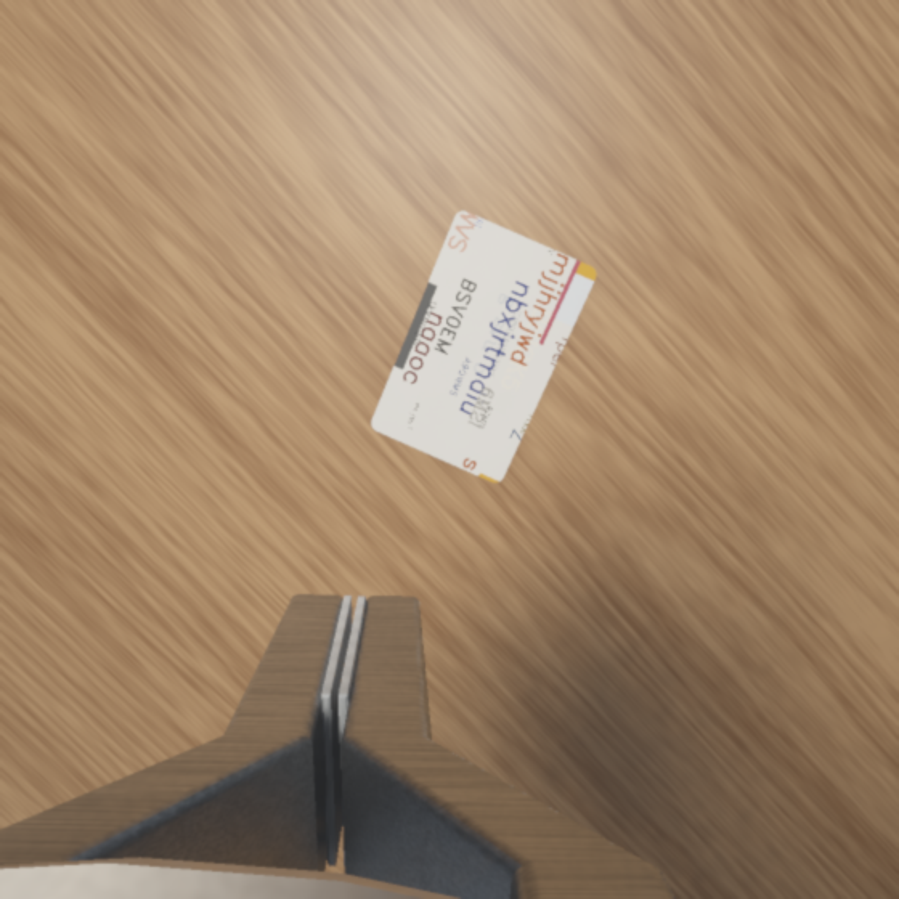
forward end effector travel left to the card near (x=482, y=345): 0.188 m
the point at (x=148, y=73) ahead of fingertips along the gripper's axis: 0.215 m
sideways and up-down gripper shift to the card near (x=482, y=345): Right 0.026 m, then up 0.002 m
